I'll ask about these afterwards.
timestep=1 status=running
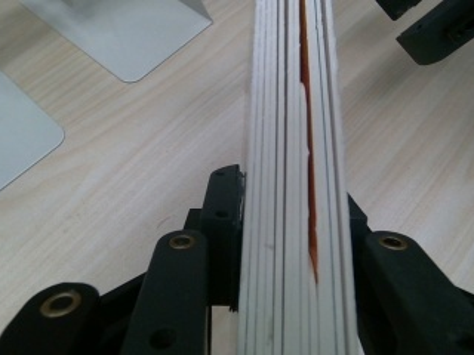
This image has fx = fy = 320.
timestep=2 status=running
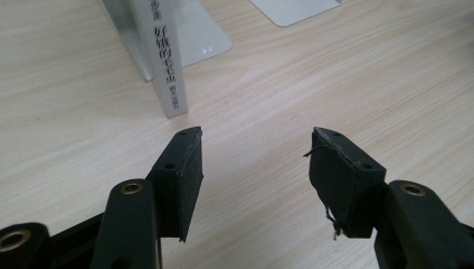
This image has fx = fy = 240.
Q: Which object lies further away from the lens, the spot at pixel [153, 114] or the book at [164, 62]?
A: The spot at pixel [153, 114].
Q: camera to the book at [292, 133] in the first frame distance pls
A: ~8.5 centimetres.
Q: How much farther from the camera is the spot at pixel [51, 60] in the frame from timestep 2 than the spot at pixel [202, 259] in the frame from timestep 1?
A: 12.7 centimetres.
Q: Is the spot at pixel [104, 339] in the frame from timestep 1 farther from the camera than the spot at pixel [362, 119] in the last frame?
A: Nope.
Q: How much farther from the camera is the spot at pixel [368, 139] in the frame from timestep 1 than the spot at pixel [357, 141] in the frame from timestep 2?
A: 3.1 centimetres.
